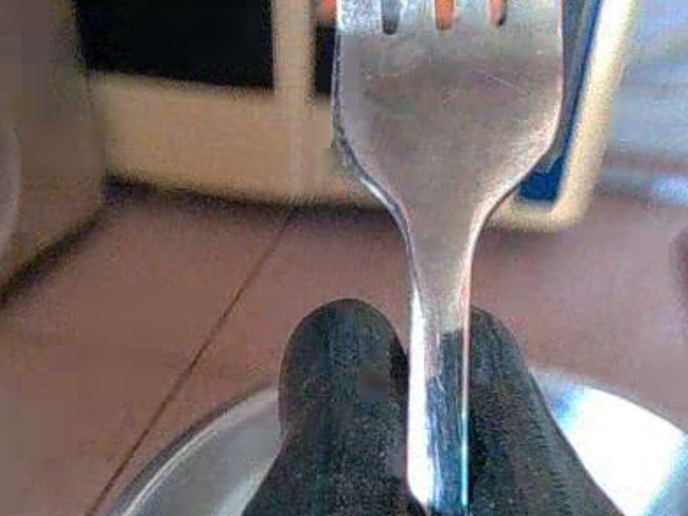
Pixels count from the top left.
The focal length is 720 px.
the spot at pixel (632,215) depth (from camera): 35.0 cm.
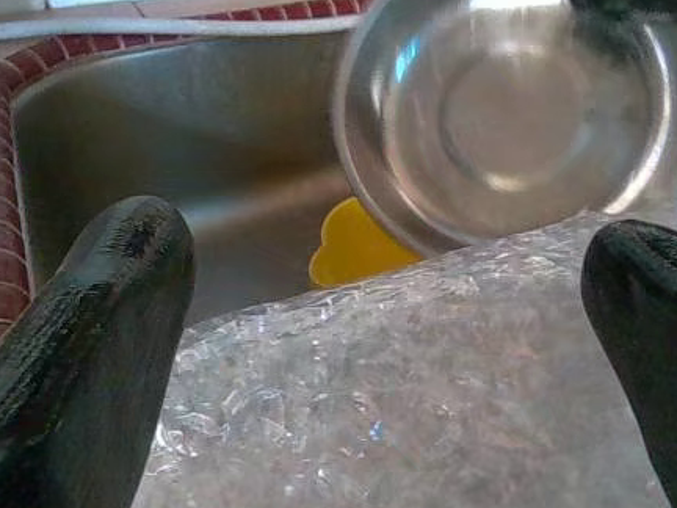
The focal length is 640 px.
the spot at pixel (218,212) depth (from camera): 47.8 cm.
